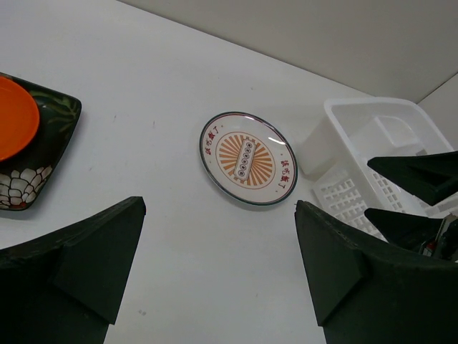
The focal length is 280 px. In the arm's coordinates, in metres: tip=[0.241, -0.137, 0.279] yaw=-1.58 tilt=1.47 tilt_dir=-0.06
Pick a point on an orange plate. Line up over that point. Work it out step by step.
Orange plate: at (19, 115)
Where the gripper would land: (135, 291)
Offset right in the image ≈ -0.198 m
Offset up in the image ≈ 0.204 m
Image right, in the arm's axes = (cos(yaw), sin(yaw)) = (cos(-1.58), sin(-1.58)) = (-0.009, -1.000)
Image up, in the arm's axes = (-sin(yaw), cos(yaw)) = (1.000, -0.009)
Move = offset right × image right + offset up × image up = -0.198 × (-0.009, -1.000) + 0.204 × (1.000, -0.009) = (0.206, 0.196) m
New position = tip + move = (0.241, -0.137) + (0.206, 0.196) = (0.447, 0.059) m
Distance to move = √(0.206² + 0.196²) = 0.284 m
Lined up before moving (within 0.02 m)? 0.284 ≥ 0.02, so no
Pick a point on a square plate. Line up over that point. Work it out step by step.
Square plate: at (26, 172)
Where the gripper would land: (135, 291)
Offset right in the image ≈ -0.164 m
Offset up in the image ≈ 0.126 m
Image right, in the arm's axes = (cos(yaw), sin(yaw)) = (cos(-1.58), sin(-1.58)) = (-0.009, -1.000)
Image up, in the arm's axes = (-sin(yaw), cos(yaw)) = (1.000, -0.009)
Move = offset right × image right + offset up × image up = -0.164 × (-0.009, -1.000) + 0.126 × (1.000, -0.009) = (0.127, 0.163) m
New position = tip + move = (0.241, -0.137) + (0.127, 0.163) = (0.368, 0.026) m
Distance to move = √(0.127² + 0.163²) = 0.207 m
Lined up before moving (within 0.02 m)? 0.207 ≥ 0.02, so no
